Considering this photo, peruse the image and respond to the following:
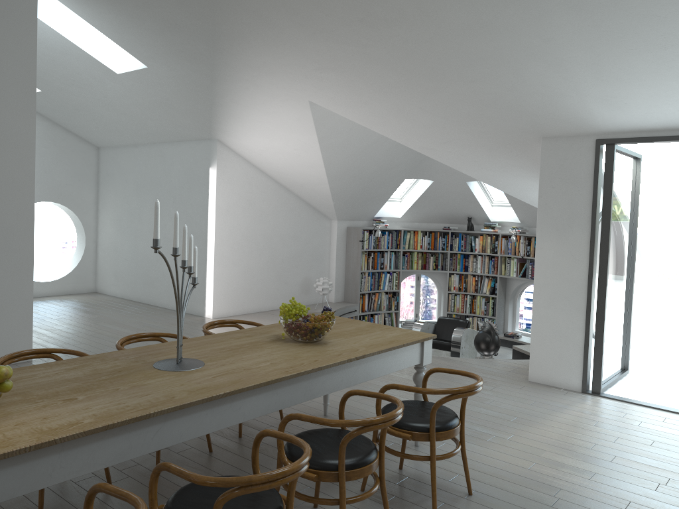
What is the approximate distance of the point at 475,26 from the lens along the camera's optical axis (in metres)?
4.61

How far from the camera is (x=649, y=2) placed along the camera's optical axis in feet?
12.7

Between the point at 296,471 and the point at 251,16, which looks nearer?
the point at 296,471

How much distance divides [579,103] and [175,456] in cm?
430

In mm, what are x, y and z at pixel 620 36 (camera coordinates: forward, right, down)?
(4247, 2034, -1446)

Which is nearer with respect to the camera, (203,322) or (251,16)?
(251,16)

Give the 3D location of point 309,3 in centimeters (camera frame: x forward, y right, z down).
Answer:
(494, -25, -196)

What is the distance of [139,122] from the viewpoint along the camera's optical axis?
8788 millimetres

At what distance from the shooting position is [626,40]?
168 inches

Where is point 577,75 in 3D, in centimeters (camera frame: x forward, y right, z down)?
(480, 195, -131)

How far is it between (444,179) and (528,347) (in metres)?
3.64

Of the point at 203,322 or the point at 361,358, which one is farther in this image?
the point at 203,322

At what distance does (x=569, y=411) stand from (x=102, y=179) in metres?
8.68

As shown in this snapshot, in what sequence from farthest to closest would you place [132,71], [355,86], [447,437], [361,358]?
[132,71]
[355,86]
[361,358]
[447,437]

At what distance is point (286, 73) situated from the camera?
6138mm

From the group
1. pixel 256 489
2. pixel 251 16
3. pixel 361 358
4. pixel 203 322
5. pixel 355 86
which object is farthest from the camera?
pixel 203 322

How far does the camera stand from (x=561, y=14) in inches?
166

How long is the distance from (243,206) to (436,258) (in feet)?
13.4

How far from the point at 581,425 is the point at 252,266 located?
5.61 m

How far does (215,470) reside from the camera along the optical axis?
3657 mm

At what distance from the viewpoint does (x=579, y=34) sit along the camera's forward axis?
4352mm

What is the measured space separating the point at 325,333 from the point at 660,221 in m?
20.6

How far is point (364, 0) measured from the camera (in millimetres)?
4699
